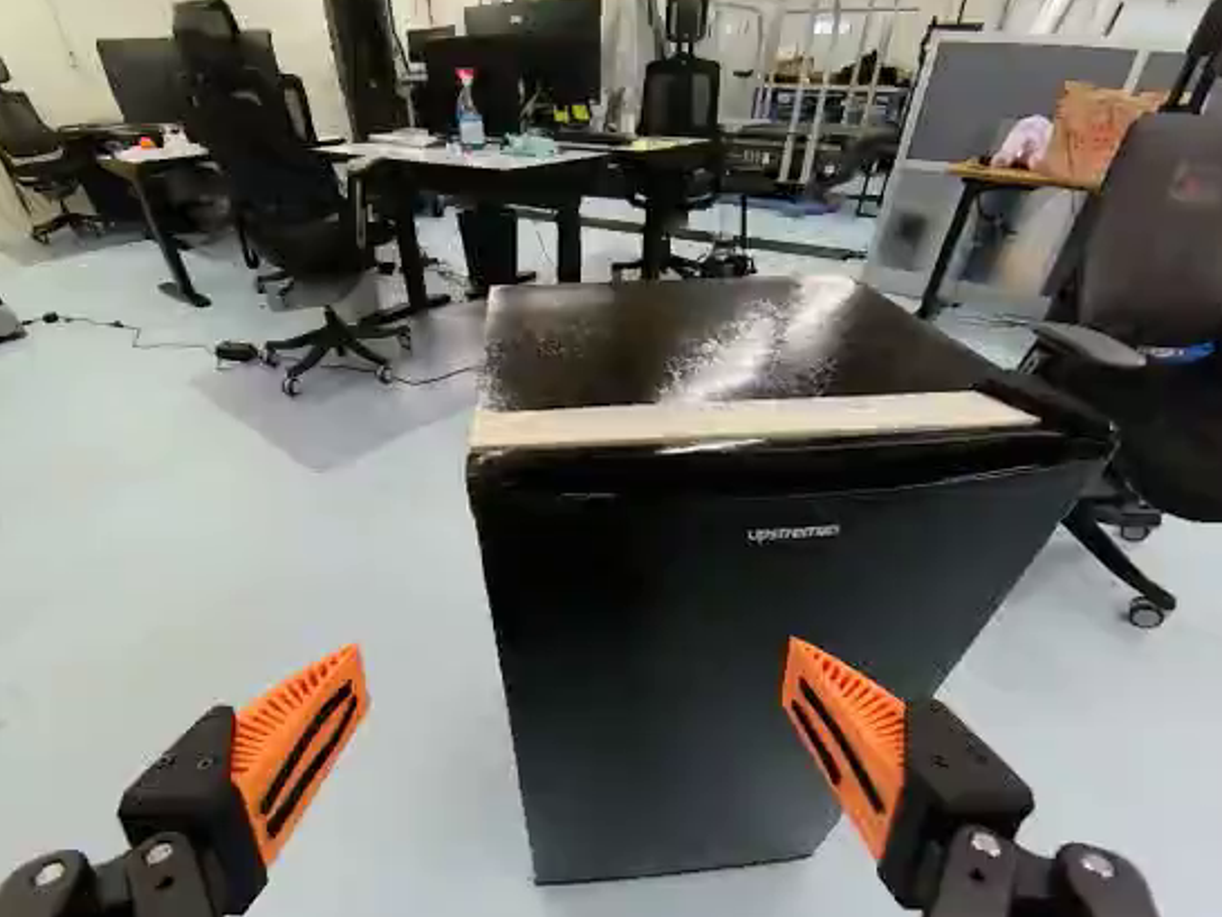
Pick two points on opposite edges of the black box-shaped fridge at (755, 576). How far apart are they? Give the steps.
Actual span ~ 45.8 cm
Opposite edges: (487, 586), (1025, 566)
Span in the image = sqrt((1025 - 487)**2 + (586 - 566)**2) = 538 px
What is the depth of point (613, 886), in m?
0.87
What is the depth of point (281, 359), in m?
2.60
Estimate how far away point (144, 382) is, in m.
2.47
